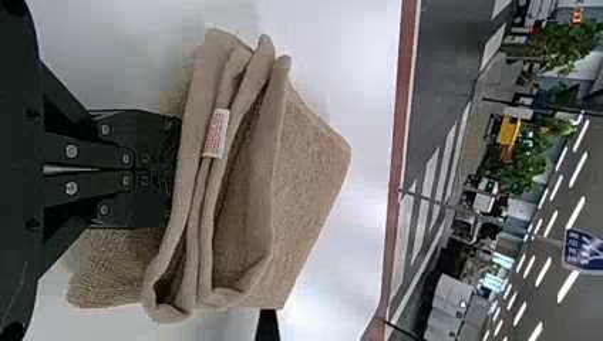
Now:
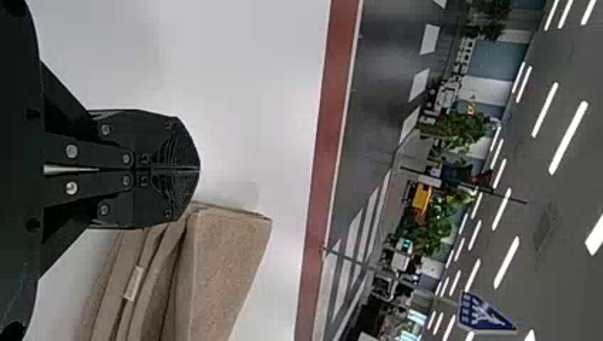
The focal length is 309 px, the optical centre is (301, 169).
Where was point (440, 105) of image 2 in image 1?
[533, 18]
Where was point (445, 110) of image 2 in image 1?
[541, 22]
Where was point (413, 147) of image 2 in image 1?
[497, 72]
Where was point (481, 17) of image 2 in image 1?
out of view
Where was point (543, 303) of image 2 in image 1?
out of view
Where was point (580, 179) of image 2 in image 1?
out of view
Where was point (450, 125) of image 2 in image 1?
[546, 42]
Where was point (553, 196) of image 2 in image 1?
out of view
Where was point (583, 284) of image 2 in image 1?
out of view
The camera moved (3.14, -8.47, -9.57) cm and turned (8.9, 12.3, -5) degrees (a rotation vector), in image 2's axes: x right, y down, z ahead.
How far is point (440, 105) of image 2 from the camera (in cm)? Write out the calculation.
In image 1: (533, 18)
Lens distortion: small
Corrected for the turn = (533, 18) rotated by (-8.9, -12.3, 5) degrees = (442, 102)
Disparity in y = 102 - 105 = -3 px, too small to triangulate
Depth by eye ≈ 868.2 cm
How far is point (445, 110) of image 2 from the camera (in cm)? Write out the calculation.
In image 1: (541, 22)
Lens distortion: small
Corrected for the turn = (541, 22) rotated by (-8.9, -12.3, 5) degrees = (448, 106)
Disparity in y = 106 - 110 = -4 px, too small to triangulate
Depth by eye ≈ 879.5 cm
